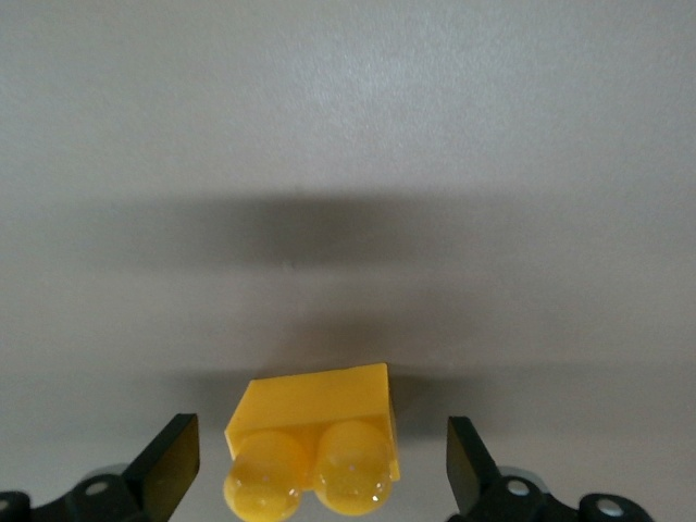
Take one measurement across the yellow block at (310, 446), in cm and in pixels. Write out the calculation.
True size ≈ 6.0 cm
Edges: (232, 456), (394, 436)
Apparent size = √((394 − 232)² + (456 − 436)²) = 163 px
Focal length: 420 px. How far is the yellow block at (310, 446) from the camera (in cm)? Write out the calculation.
Distance from the camera = focal length × true size / apparent size = 420 × 6.0 / 163 = 15.5 cm
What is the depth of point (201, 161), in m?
0.17
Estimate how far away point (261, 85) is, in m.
0.16
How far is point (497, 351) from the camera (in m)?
0.18
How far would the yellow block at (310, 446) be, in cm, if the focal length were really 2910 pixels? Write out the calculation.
Distance from the camera = focal length × true size / apparent size = 2910 × 6.0 / 163 = 107.1 cm
